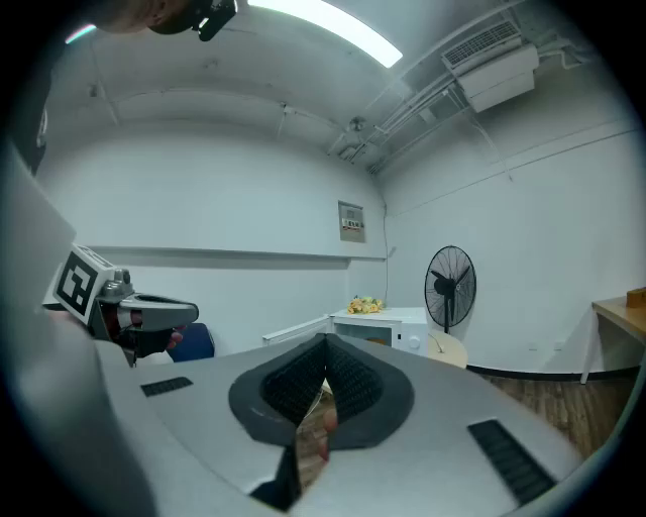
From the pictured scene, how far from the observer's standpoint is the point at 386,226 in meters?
2.345

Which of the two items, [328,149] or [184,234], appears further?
[328,149]

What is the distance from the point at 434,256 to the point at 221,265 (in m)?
1.939

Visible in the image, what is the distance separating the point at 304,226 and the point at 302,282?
0.612 m

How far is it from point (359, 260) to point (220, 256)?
1.642m

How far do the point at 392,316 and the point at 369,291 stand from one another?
4.826 ft

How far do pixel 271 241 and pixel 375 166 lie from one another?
2146mm

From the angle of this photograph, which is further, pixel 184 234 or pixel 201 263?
pixel 201 263

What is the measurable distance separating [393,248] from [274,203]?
5.836 ft

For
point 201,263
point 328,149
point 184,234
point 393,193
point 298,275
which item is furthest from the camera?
point 393,193

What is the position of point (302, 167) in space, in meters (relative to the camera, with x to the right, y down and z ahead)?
(-0.283, -1.131, 1.715)

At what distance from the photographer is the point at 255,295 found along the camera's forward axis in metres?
1.400

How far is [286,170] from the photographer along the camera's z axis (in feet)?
5.228

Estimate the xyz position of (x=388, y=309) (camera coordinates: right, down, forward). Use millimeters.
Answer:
(340, 277, 769)

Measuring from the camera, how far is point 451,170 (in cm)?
140.8

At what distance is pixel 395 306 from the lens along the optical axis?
6.864 ft

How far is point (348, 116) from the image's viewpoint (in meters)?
1.503

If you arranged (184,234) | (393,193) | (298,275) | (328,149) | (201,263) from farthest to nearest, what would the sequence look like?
1. (393,193)
2. (328,149)
3. (298,275)
4. (201,263)
5. (184,234)

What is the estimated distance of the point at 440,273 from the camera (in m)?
1.233

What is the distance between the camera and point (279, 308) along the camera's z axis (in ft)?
4.916

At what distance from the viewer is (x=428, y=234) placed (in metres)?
1.751

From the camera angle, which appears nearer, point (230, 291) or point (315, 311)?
point (230, 291)

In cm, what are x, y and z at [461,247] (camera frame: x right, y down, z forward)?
(155.1, -11.9, 139.2)
